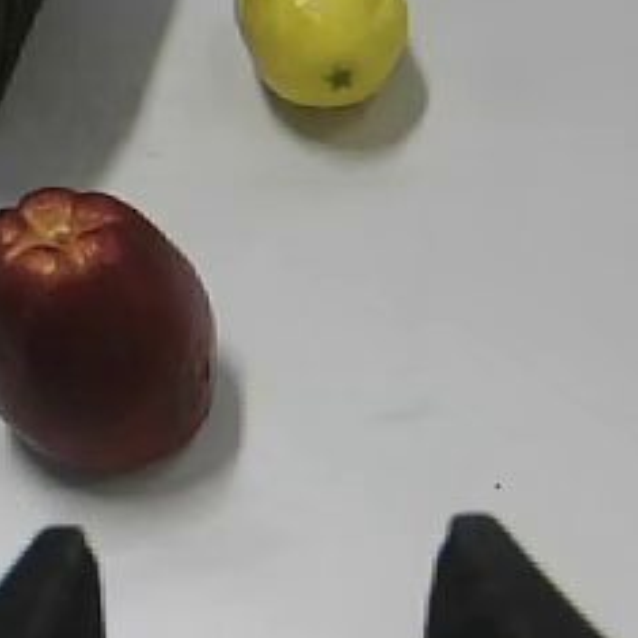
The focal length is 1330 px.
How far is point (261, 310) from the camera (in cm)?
45.0
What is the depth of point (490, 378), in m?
0.42
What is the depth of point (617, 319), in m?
0.43
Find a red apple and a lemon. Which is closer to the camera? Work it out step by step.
Red apple: pixel (90, 329), depth ≈ 36.0 cm
Lemon: pixel (324, 12), depth ≈ 46.8 cm
Compare the depths: 36.0 < 46.8
Answer: red apple
